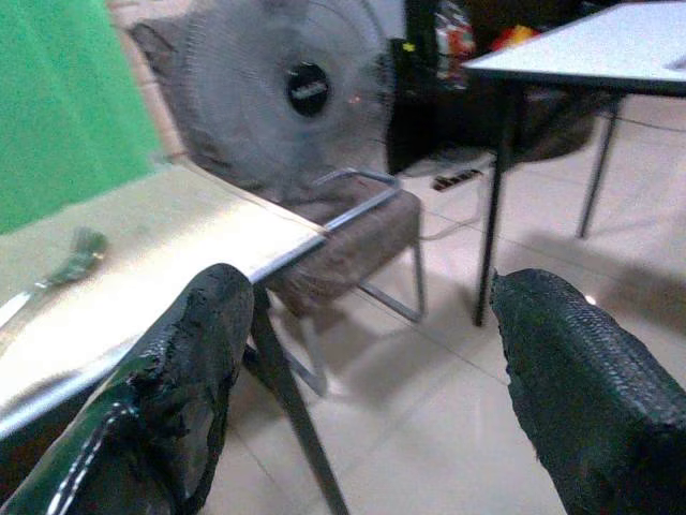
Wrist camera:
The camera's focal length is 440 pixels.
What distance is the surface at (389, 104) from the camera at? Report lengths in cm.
92.4 centimetres

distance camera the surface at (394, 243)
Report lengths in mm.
970 millimetres

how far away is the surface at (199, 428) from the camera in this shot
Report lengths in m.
0.070 metres

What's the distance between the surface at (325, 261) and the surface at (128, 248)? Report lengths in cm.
47.1 centimetres

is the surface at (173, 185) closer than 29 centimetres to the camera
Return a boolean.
false

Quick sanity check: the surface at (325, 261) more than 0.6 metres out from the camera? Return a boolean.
true

